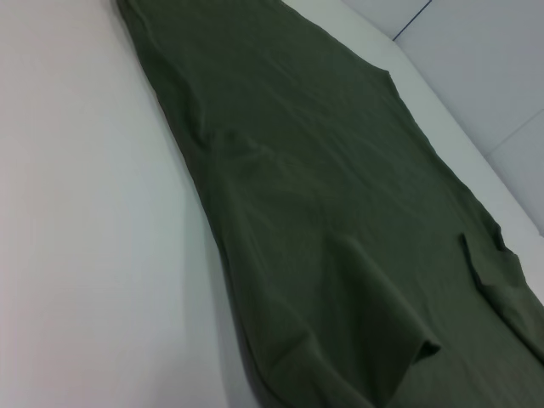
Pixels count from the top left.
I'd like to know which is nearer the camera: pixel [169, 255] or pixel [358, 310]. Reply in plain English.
Between pixel [169, 255] and pixel [358, 310], the one that comes first in depth is pixel [169, 255].
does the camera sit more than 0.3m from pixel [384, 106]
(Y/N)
Y.
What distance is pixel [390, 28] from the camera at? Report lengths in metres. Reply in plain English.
The camera is separated from pixel [390, 28] by 1.219m.
